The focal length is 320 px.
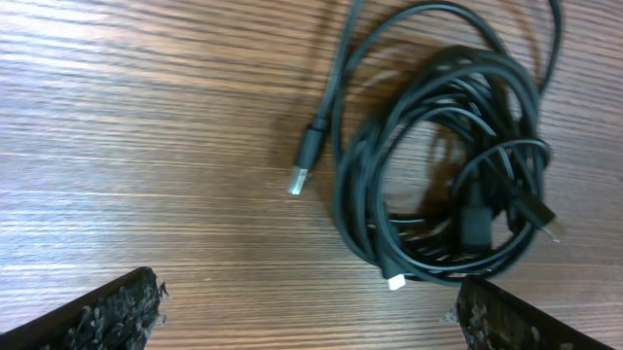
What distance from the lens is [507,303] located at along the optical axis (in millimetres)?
73

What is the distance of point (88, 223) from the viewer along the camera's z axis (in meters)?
0.13

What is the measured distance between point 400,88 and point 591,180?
0.13 m

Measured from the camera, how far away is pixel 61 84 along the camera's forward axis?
10.7cm

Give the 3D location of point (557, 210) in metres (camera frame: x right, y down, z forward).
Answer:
(0.142, 0.020, 0.180)

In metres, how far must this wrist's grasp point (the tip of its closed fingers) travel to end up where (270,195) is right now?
0.05

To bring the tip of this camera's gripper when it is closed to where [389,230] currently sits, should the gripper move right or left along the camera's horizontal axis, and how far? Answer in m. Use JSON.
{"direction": "right", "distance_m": 0.033}

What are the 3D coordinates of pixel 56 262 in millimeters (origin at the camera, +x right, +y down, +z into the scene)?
(-108, 37, 132)

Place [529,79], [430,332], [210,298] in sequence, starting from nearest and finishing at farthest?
[529,79], [210,298], [430,332]

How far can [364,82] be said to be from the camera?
0.13 m

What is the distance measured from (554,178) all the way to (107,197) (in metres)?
0.22

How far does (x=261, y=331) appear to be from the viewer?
0.17 meters

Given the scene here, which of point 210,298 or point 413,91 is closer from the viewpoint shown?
point 413,91

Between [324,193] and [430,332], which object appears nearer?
[324,193]

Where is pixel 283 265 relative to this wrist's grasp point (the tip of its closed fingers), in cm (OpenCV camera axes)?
(-1.3, 1.1, 6.1)

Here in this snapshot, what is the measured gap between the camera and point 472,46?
0.13 metres

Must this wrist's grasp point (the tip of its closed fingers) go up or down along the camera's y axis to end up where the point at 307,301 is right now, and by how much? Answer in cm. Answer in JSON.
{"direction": "down", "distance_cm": 3.4}

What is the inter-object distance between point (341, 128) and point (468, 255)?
0.08 m

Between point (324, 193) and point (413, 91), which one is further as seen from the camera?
point (324, 193)

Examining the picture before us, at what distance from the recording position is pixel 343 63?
0.400 feet

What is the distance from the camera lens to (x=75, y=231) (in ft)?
0.42

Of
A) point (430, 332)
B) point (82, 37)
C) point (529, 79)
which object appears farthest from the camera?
point (430, 332)

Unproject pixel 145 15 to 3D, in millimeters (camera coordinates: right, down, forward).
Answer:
(-56, -54, 104)

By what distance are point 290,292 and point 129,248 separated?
79 millimetres

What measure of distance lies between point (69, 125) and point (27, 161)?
0.84 inches

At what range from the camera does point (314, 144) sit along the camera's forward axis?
126mm

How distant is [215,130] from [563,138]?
0.17 m
